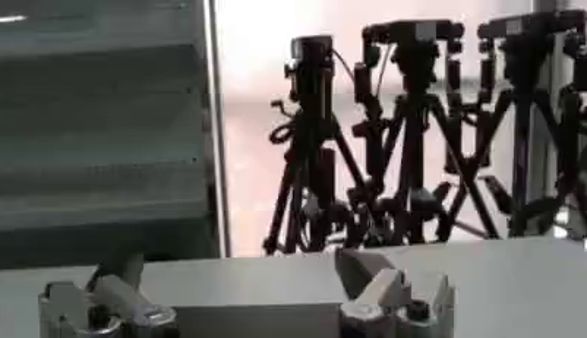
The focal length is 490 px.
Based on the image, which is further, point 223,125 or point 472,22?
point 472,22

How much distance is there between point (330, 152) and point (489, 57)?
62.3cm

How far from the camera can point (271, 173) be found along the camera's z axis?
148.8cm

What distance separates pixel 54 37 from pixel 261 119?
0.67 metres

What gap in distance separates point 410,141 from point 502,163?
1.743ft

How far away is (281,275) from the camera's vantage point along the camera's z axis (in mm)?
504

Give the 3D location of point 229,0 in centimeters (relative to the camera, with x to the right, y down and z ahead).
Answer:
(-19.6, -50.5, 143.6)

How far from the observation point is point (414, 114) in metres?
1.22

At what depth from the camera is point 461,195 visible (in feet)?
4.55

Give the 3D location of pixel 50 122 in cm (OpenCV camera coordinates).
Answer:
(-68.8, -13.2, 129.5)

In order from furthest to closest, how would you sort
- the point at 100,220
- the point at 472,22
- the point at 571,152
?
the point at 472,22 → the point at 571,152 → the point at 100,220

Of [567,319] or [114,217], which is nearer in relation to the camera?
[567,319]

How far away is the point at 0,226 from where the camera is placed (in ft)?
3.21

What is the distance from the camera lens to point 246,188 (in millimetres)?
1473

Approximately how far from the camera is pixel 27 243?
1.30 m

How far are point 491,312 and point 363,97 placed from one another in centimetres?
78.8

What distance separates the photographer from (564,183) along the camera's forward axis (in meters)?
1.22

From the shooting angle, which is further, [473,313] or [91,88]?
[91,88]

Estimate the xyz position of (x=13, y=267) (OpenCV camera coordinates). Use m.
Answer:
(-0.803, 0.283, 1.303)

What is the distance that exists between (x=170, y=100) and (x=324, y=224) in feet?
1.86

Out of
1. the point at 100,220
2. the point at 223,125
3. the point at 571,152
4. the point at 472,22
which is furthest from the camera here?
the point at 472,22

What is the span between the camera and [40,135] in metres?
1.30

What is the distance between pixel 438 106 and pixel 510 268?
0.77 metres
